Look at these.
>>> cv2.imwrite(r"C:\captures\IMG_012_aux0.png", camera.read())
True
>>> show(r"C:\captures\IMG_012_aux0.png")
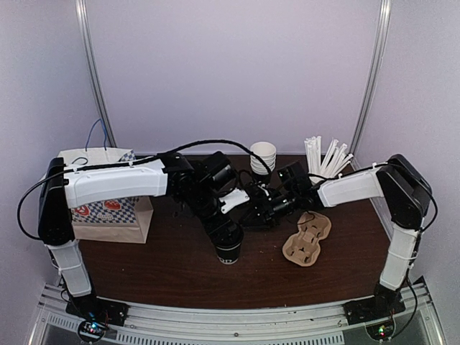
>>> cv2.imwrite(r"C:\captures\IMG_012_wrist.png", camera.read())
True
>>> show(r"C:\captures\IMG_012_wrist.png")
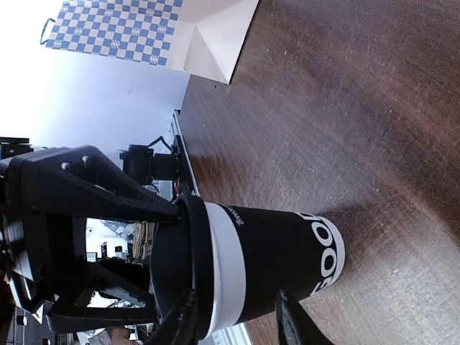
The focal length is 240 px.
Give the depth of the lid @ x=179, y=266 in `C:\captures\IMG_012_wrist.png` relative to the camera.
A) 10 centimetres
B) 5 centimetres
A
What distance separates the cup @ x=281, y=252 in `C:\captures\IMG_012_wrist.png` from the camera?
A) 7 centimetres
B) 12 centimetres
B
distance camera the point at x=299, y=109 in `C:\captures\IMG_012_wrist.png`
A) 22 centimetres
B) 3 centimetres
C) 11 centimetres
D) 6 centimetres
A
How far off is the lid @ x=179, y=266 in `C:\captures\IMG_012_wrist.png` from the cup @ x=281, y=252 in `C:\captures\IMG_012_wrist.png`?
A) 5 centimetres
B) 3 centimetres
A
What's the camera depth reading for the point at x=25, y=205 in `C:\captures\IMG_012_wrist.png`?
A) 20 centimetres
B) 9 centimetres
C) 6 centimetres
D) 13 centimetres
B
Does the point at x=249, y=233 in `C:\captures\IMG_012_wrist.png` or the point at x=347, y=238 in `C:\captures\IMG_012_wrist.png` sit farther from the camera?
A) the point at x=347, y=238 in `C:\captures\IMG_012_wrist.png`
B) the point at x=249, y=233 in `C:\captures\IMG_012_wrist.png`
A
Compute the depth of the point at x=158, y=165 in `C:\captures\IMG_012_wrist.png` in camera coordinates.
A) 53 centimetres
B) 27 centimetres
A
